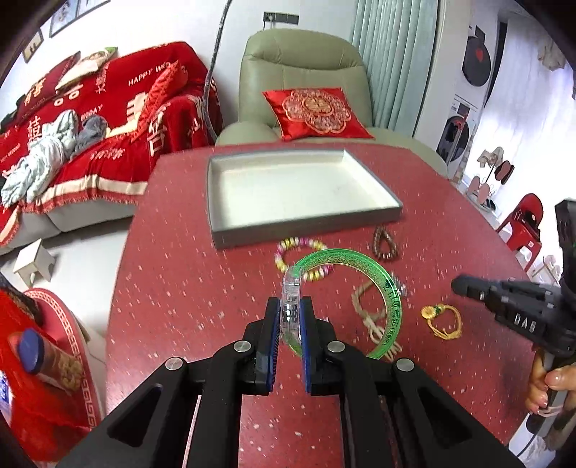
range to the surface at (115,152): 26.7 inches.
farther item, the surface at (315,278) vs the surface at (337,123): The surface at (337,123).
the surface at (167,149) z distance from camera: 27.0 inches.
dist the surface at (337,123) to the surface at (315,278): 32.4 inches.
